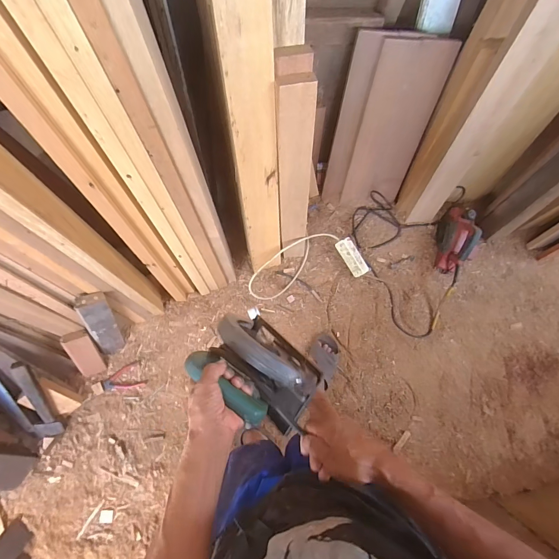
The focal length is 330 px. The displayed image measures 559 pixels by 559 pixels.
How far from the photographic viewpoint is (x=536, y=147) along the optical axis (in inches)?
41.24

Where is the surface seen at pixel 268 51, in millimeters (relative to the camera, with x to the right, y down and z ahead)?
(-22, -453, 646)

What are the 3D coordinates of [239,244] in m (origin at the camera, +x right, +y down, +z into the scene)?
(-0.157, -0.136, 1.280)

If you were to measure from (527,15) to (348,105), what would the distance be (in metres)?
0.467

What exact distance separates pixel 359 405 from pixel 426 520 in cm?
91.5

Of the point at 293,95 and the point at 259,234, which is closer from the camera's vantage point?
the point at 293,95

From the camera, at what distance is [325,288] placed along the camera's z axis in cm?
128.5

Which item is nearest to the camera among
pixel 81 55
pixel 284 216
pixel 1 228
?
pixel 81 55

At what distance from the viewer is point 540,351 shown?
4.262 feet

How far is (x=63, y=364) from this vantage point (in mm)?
1145

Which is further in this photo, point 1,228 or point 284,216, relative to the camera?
point 284,216

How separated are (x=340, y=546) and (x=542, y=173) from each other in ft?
4.095

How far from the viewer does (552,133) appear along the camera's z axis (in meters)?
0.990

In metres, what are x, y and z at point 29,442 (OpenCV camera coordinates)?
(-0.834, 0.545, 1.087)

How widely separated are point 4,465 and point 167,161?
1.075m

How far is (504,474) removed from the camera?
3.951 feet

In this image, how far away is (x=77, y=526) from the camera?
1081 millimetres

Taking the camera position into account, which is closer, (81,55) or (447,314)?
(81,55)

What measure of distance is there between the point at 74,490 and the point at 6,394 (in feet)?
1.330

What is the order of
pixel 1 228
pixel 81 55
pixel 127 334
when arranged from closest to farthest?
pixel 81 55
pixel 1 228
pixel 127 334

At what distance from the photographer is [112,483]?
1.127 meters

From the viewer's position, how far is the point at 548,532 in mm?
1077

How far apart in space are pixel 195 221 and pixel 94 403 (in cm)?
79.6
